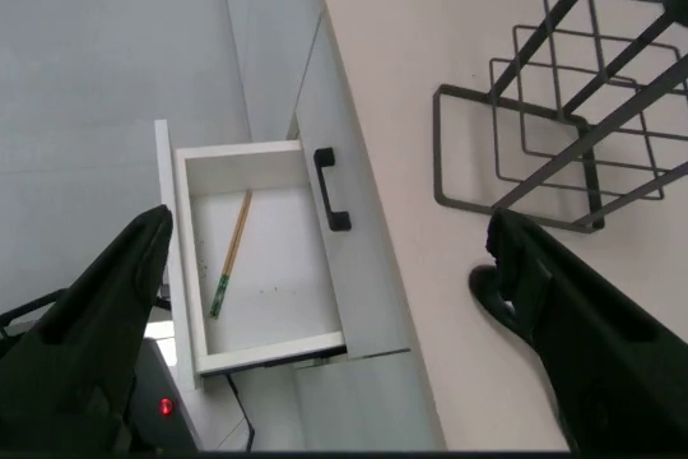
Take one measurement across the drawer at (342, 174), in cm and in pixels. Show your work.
Physical size ≈ 37.0 cm
Edges: (314, 44), (382, 352)
Apparent size = √((382 - 314)² + (352 - 44)²) = 315 px
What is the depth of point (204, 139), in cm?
118.6
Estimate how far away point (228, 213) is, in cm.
74.5
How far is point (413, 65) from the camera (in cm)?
39.4
